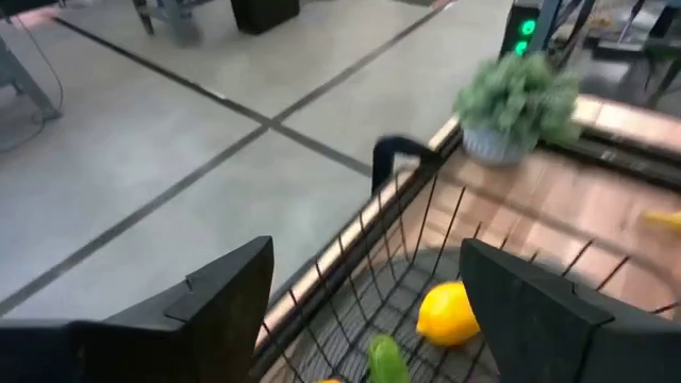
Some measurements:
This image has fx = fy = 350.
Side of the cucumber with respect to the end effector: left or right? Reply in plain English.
From the hand's current position, the cucumber is to the right.
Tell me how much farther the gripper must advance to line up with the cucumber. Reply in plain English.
Along where the gripper points, the separation between its tips and the cucumber is 137 mm.
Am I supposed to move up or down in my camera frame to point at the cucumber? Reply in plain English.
Pointing the TCP at the cucumber means moving it in the image down.
